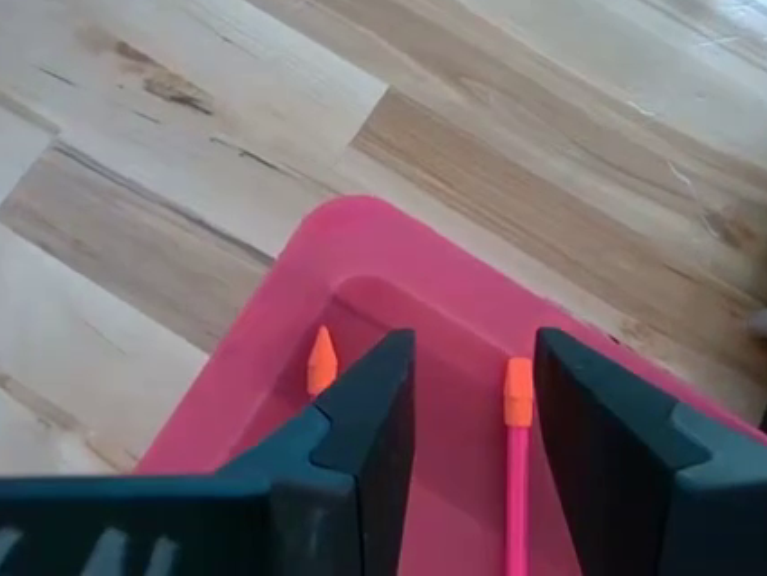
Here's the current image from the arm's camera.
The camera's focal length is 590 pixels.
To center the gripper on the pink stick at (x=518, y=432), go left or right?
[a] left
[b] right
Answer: b
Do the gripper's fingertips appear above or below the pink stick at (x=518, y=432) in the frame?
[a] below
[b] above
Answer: b
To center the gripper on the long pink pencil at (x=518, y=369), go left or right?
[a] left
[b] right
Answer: b
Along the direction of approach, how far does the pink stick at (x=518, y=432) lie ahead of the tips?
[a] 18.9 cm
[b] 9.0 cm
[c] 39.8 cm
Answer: b
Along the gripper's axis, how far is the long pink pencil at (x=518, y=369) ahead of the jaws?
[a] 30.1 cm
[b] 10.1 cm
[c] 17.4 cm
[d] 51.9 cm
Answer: b
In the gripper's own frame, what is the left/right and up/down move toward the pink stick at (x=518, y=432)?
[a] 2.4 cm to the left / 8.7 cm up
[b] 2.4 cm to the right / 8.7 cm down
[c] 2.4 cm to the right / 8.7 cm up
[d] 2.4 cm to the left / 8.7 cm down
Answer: b
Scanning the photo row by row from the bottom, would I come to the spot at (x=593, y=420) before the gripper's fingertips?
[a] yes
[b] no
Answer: a
